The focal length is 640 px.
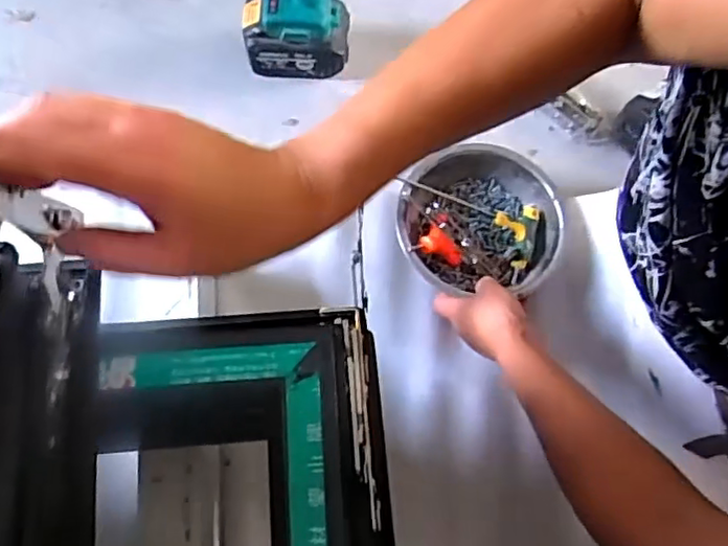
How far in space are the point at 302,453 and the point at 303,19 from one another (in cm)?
52.9

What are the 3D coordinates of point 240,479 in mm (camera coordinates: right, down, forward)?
(-127, 212, 663)

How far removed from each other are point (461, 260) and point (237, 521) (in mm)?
355

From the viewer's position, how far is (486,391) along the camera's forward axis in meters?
0.678

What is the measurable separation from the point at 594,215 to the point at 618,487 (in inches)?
13.94

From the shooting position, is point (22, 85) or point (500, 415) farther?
point (22, 85)

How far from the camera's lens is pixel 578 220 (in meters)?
0.724

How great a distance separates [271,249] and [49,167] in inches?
3.91

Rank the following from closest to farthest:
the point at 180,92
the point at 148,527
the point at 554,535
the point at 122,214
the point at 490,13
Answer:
the point at 122,214 < the point at 490,13 < the point at 148,527 < the point at 554,535 < the point at 180,92

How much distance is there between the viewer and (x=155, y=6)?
0.854m

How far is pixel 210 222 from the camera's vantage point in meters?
0.288

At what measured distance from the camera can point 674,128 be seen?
43.7cm

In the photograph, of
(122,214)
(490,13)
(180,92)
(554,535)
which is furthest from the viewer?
(180,92)

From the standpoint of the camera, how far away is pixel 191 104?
79.2cm

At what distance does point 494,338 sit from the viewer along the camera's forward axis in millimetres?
569

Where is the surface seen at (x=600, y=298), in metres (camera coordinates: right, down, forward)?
(0.262, 0.028, 0.713)

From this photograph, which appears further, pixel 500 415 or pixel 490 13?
pixel 500 415

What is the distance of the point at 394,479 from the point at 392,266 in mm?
222

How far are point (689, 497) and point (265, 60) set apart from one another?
640mm

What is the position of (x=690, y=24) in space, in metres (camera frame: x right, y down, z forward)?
(0.164, -0.124, 0.323)

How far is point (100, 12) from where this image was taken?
2.785 ft

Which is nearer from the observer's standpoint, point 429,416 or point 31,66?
point 429,416

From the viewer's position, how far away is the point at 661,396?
0.639 m
